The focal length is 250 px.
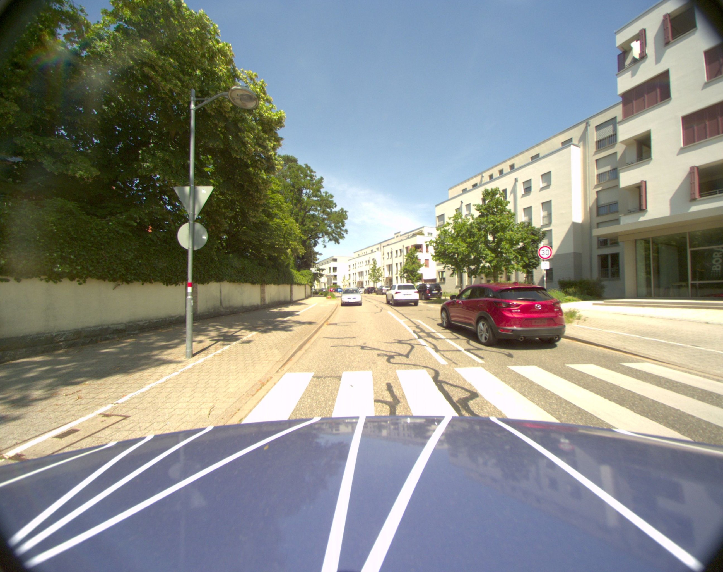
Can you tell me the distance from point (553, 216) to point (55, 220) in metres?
32.2

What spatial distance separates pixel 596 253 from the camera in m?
22.7

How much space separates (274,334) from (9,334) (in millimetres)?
5326

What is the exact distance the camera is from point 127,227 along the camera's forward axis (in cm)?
664

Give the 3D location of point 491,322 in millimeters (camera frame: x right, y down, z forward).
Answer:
(2905, 758, 5748)

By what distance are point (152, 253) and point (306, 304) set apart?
13651 mm

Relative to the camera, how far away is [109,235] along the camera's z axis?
6.55 m

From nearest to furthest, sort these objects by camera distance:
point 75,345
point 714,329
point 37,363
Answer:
point 37,363 → point 75,345 → point 714,329

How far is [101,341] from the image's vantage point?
21.8 ft

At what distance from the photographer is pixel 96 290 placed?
6610 mm

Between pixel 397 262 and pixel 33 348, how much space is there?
2083 inches

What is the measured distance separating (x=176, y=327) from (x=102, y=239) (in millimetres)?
3580

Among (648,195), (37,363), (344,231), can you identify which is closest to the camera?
(37,363)

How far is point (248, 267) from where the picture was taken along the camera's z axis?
13235 millimetres

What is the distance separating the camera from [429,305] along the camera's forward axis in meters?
18.8

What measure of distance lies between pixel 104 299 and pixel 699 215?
23.4m

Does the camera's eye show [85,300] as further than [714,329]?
No

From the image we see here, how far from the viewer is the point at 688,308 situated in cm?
1105

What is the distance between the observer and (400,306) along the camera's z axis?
19.0 m

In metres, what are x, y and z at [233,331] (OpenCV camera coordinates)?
(-4.43, 1.45, 8.69)

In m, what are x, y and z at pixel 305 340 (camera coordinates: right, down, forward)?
(-1.71, 1.53, 7.51)

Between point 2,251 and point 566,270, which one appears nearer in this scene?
point 2,251

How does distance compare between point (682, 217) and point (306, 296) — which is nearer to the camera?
point (682, 217)
